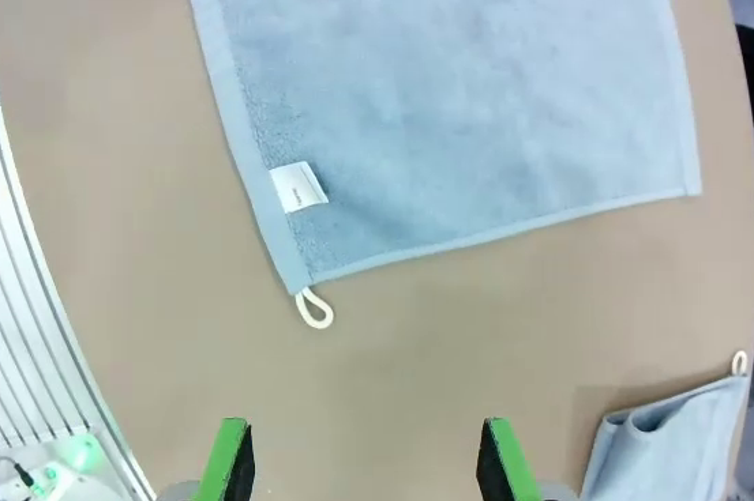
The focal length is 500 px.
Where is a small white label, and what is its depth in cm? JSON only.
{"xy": [297, 187], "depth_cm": 31.5}
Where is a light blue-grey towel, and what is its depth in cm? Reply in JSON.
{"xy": [464, 106], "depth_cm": 30.2}
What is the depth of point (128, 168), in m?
0.305
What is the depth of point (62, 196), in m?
0.308
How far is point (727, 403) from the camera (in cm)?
37.7
